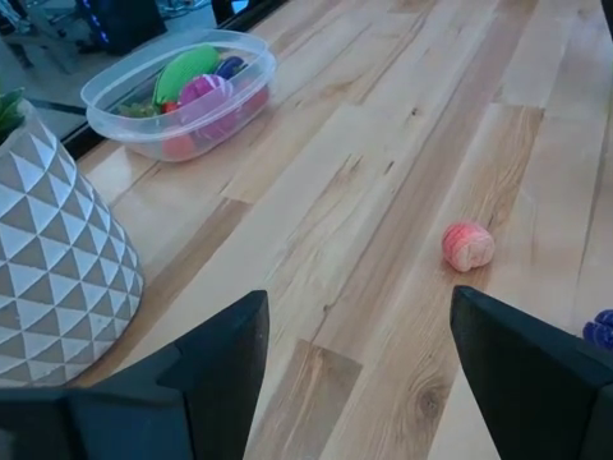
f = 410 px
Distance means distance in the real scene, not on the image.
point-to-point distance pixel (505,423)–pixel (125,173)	39 centimetres
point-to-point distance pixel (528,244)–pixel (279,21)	49 centimetres
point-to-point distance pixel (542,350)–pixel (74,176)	24 centimetres
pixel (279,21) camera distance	59 centimetres
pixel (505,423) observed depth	8 centimetres
